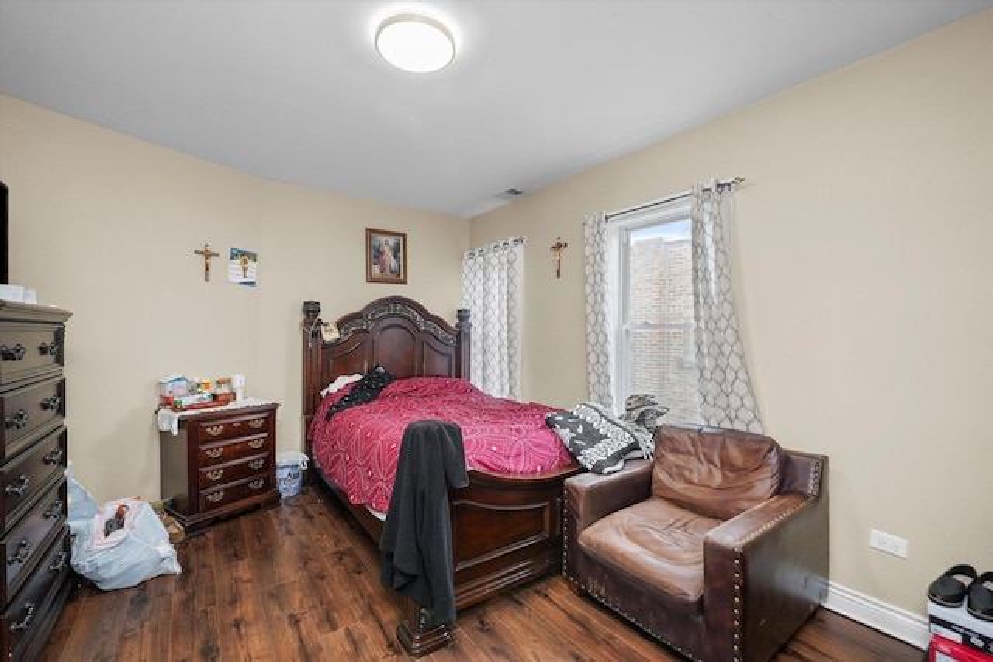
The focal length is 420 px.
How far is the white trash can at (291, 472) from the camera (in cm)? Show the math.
Edge pixels: (291, 451), (289, 497)
True span ~ 38.4 cm
Span in pixels = sqrt((291 - 289)**2 + (497 - 451)**2) = 46 px
Distance = focal length * true span / span in pixels = 420 * 38.4 / 46 = 350.6 cm
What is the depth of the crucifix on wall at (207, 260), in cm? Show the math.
Edge pixels: (198, 247), (210, 281)
True span ~ 27.9 cm
Span in pixels = sqrt((210 - 198)**2 + (281 - 247)**2) = 36 px
Distance = focal length * true span / span in pixels = 420 * 27.9 / 36 = 325.5 cm
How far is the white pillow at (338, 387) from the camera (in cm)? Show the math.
Edge pixels: (319, 394), (359, 373)
True span ~ 41.6 cm
Span in pixels = sqrt((359 - 319)**2 + (394 - 373)**2) = 45 px
Distance = focal length * true span / span in pixels = 420 * 41.6 / 45 = 388.3 cm
